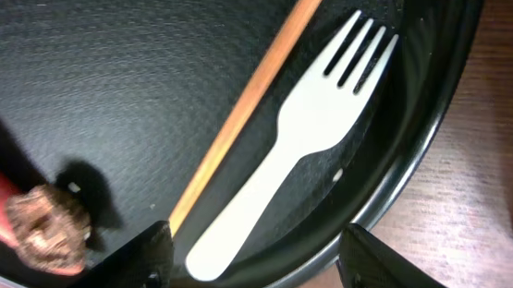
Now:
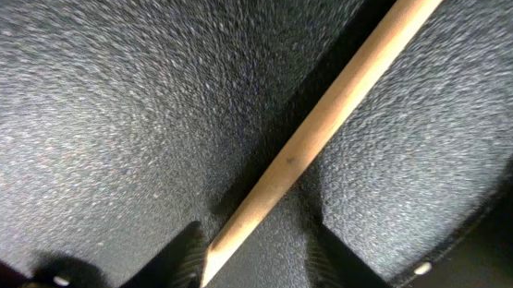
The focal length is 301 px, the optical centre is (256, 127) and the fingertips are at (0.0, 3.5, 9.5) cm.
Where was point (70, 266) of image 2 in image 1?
[87, 174]
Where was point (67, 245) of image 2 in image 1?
[97, 155]
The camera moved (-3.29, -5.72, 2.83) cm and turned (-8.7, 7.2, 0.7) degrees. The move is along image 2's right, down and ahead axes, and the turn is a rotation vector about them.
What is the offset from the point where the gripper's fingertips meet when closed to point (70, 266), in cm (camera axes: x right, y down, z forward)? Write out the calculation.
Same point in image 1: (87, 174)
Lens distortion: small
Without the rotation = (87, 174) rotated by (8.7, -7.2, -0.7) degrees = (36, 132)
Parallax in y = 132 - 266 = -134 px
Pixels from centre = 132 - 127 = 5 px
Depth = (focal length * move down - pixels from centre * move ahead) / parallax = (301 * (-5.72) - 5 * 2.83) / (-134) = (-1721.72 - 14.15) / (-134) = -1735.87 / (-134) = 13.0 cm
Right of the camera = (x - centre x) * depth / focal length = (70 - 256) * 13.0 / 301 = -8.0 cm
Down from the camera = (y - centre y) * depth / focal length = (266 - 127) * 13.0 / 301 = 6.0 cm
Offset = (right, down, depth) - fingertips = (-8.0, 6.0, 13.0) - (0.0, 3.5, 9.5) = (-8.0, 2.5, 3.5) cm
Would closing now pinch that exact spot? no
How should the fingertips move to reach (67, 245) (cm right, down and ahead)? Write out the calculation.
Same point in image 1: (97, 155)
Lens distortion: small
Without the rotation = (97, 155) rotated by (8.7, -7.2, -0.7) degrees = (46, 112)
Parallax in y = 112 - 245 = -133 px
Pixels from centre = 112 - 127 = -15 px
Depth = (focal length * move down - pixels from centre * move ahead) / parallax = (301 * (-5.72) - (-15) * 2.83) / (-133) = (-1721.72 - (-42.45)) / (-133) = -1679.27 / (-133) = 12.6 cm
Right of the camera = (x - centre x) * depth / focal length = (67 - 256) * 12.6 / 301 = -7.9 cm
Down from the camera = (y - centre y) * depth / focal length = (245 - 127) * 12.6 / 301 = 4.9 cm
Offset = (right, down, depth) - fingertips = (-7.9, 4.9, 12.6) - (0.0, 3.5, 9.5) = (-7.9, 1.4, 3.1) cm
Would closing now pinch that exact spot? no
